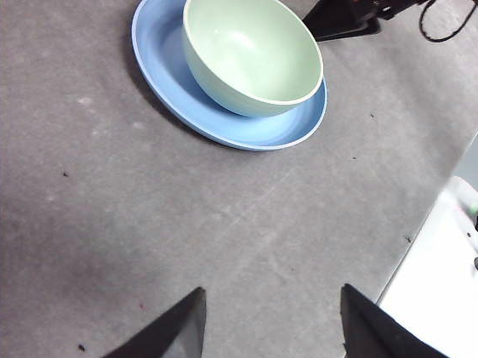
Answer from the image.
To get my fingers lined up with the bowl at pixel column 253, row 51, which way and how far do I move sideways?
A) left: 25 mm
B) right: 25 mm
A
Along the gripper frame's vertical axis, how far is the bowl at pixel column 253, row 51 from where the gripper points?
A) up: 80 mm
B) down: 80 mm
A
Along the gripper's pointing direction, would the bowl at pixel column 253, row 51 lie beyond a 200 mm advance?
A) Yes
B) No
A
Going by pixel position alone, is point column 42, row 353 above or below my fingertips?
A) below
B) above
A
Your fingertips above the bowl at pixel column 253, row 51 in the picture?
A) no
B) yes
A
